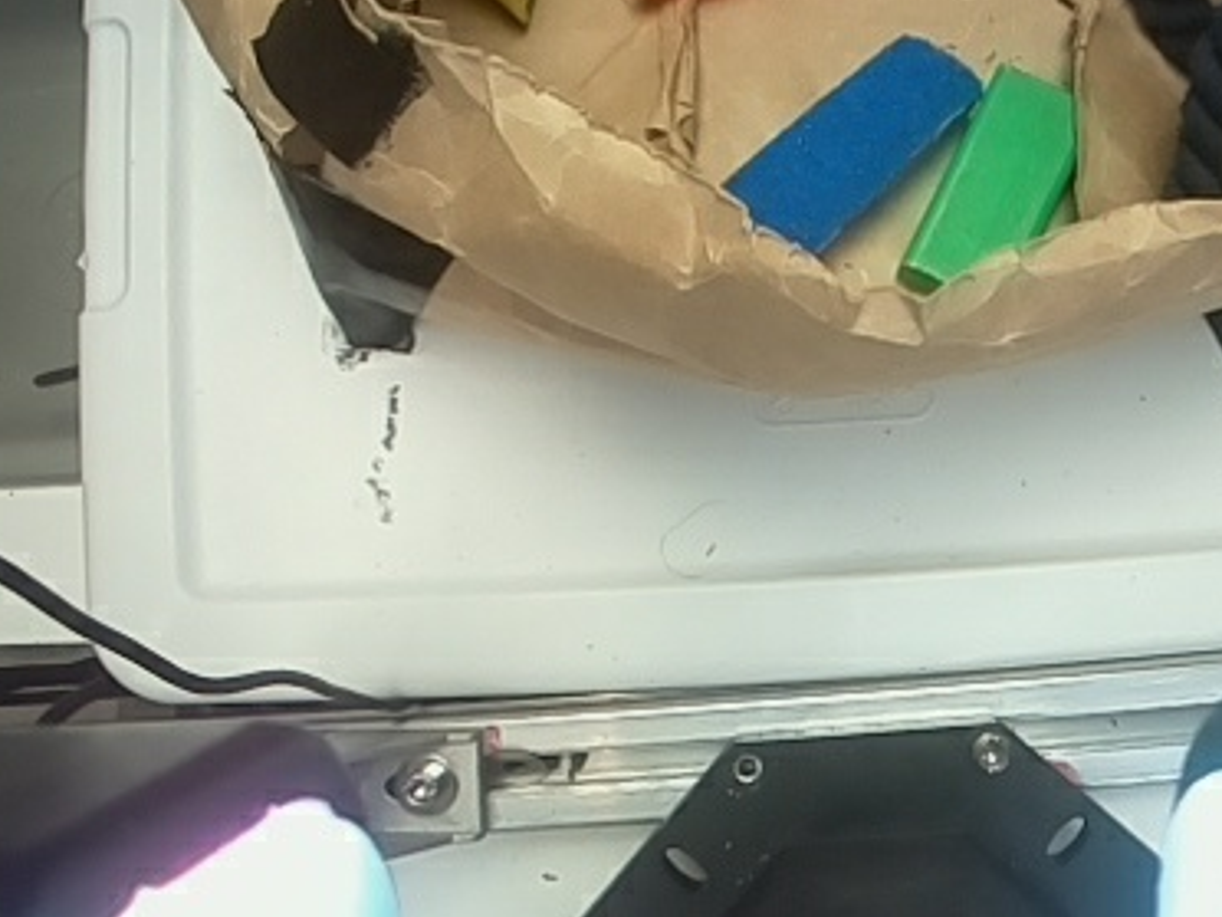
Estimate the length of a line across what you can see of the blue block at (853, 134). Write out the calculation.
Real size ≈ 2.8 cm
Endpoints: (823, 100), (897, 183)
Size in pixels = sqrt((897 - 823)^2 + (183 - 100)^2) = 111 px
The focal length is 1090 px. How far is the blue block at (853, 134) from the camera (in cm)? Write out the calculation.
Distance from the camera = focal length * real size / size in pixels = 1090 * 2.8 / 111 = 27.5 cm
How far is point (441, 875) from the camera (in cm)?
27.7
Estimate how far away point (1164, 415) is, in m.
0.277
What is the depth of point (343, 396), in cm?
28.4
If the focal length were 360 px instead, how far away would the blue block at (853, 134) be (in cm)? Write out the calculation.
Distance from the camera = focal length * real size / size in pixels = 360 * 2.8 / 111 = 9.1 cm
